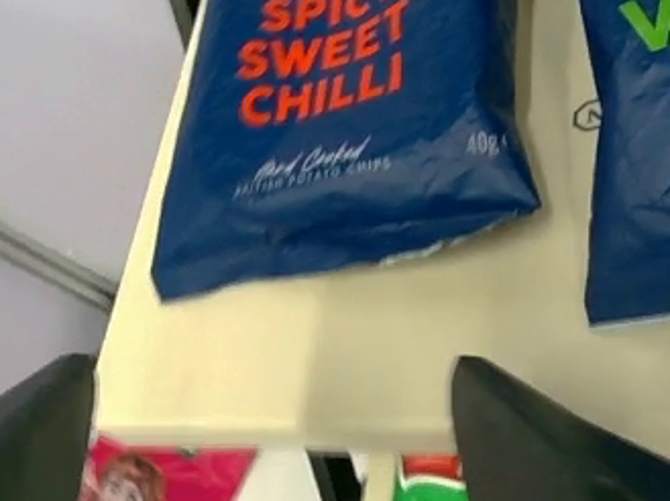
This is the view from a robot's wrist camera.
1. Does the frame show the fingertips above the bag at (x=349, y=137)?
No.
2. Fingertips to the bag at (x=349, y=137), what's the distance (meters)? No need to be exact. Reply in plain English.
The distance from the fingertips to the bag at (x=349, y=137) is 0.10 m.
